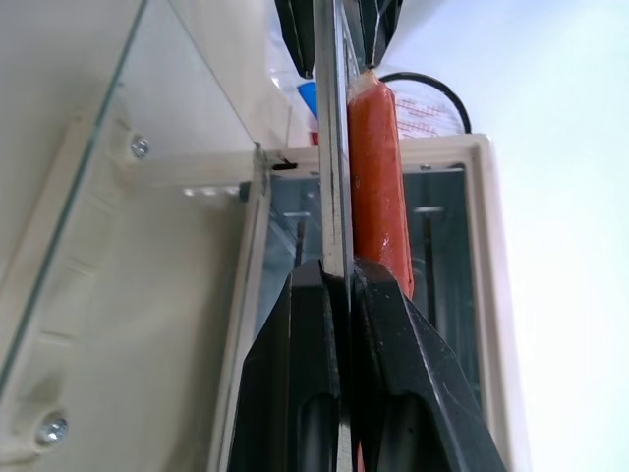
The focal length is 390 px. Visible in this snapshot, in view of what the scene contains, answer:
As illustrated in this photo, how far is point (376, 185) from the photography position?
0.346ft

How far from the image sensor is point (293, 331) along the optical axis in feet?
0.207

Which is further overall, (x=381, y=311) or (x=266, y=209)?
(x=266, y=209)

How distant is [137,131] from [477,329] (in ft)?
0.762

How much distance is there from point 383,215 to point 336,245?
30 mm

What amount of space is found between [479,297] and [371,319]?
7.20 inches

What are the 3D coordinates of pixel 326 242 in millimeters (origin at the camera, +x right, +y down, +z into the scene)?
(4, 1, 81)

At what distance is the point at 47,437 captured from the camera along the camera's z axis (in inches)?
6.43

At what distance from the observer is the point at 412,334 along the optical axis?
63 millimetres

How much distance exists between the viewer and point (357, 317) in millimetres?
72

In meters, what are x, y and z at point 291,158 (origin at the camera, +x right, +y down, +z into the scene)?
(-0.012, -0.052, 0.263)

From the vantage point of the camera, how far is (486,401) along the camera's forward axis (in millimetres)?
208

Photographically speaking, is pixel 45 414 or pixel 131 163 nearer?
pixel 45 414

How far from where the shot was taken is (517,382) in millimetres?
204

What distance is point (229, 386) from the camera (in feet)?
0.780

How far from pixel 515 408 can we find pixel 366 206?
0.538ft

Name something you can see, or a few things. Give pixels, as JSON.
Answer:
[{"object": "glass door", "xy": [118, 246]}]
